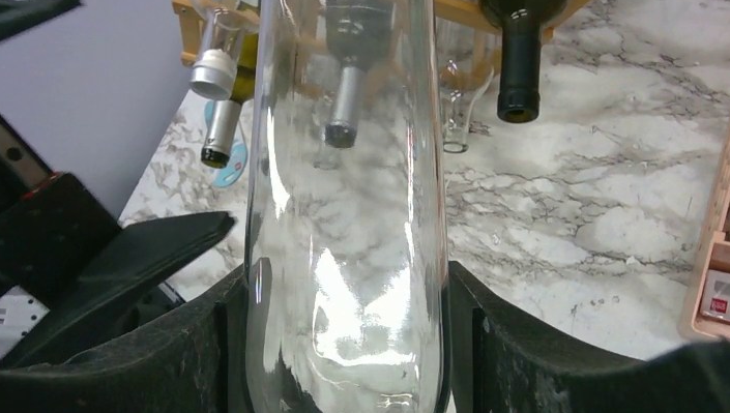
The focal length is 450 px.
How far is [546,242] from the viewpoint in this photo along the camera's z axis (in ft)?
1.417

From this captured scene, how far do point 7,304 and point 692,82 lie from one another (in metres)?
0.719

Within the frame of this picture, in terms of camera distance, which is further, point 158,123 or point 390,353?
point 158,123

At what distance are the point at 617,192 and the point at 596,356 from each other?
40.1cm

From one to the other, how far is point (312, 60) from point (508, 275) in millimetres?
368

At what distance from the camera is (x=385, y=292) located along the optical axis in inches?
4.35

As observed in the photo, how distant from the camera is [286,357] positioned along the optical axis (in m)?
0.106

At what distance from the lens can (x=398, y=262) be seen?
0.113 m

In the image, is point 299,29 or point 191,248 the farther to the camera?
point 191,248

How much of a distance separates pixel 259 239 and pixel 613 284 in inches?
14.92

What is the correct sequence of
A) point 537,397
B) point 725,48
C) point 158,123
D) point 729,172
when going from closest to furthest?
1. point 537,397
2. point 729,172
3. point 725,48
4. point 158,123

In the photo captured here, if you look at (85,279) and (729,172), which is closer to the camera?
(85,279)

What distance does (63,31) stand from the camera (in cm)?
66.9

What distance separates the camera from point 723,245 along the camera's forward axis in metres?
0.294

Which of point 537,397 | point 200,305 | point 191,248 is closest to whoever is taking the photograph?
point 537,397

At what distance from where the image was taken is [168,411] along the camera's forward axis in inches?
2.79

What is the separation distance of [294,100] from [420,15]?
49 mm

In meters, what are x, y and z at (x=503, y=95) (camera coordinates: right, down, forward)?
(0.100, -0.080, 0.324)

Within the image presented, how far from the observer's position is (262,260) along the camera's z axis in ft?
0.368

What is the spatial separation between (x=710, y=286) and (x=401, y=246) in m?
0.354

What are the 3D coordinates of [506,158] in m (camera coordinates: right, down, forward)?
(0.151, -0.051, 0.476)

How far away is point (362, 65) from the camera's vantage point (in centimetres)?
12.6

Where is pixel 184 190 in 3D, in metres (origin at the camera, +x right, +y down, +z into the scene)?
(-0.288, -0.025, 0.723)
